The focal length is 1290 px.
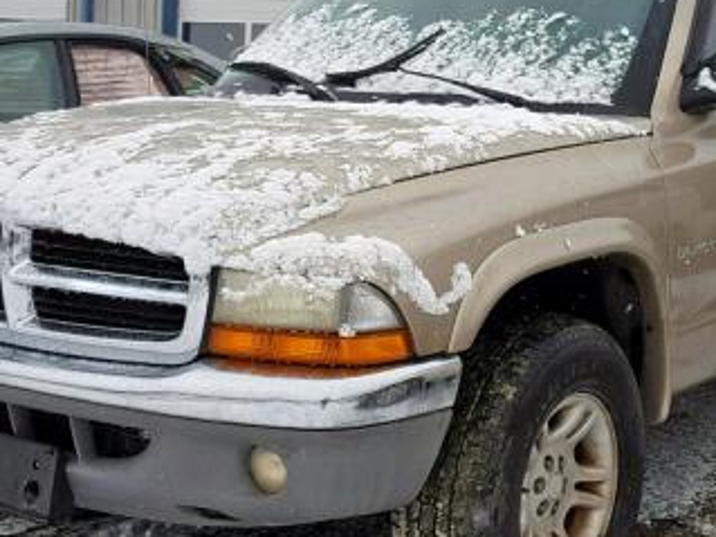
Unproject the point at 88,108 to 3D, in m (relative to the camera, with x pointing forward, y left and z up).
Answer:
(3.93, 0.82, 0.48)

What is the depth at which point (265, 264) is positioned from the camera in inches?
100

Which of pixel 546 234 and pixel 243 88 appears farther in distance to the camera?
pixel 243 88

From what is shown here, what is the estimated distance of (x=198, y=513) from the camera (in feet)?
8.89

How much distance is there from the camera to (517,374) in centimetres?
285

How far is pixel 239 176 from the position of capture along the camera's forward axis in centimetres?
280

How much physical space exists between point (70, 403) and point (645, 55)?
186 cm

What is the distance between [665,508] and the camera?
4051 mm

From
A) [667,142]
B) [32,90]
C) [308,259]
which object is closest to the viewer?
[308,259]

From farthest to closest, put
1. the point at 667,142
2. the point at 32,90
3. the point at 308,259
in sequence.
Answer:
the point at 32,90 > the point at 667,142 > the point at 308,259

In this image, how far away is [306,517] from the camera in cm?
263

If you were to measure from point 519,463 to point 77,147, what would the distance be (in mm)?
1300

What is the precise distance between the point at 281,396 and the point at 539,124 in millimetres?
1121

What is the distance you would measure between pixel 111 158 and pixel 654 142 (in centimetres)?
142

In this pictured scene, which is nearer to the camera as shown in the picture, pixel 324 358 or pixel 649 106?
pixel 324 358

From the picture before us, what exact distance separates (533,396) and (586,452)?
392 millimetres

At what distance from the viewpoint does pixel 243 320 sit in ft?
8.46

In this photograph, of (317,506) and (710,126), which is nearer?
(317,506)

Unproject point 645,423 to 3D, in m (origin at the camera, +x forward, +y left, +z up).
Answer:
(3.43, -0.76, -0.41)

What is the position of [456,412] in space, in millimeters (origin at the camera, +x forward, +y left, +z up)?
(2823, -216, -314)

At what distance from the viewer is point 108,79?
607 centimetres

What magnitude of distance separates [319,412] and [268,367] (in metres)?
0.15

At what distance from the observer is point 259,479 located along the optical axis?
265cm
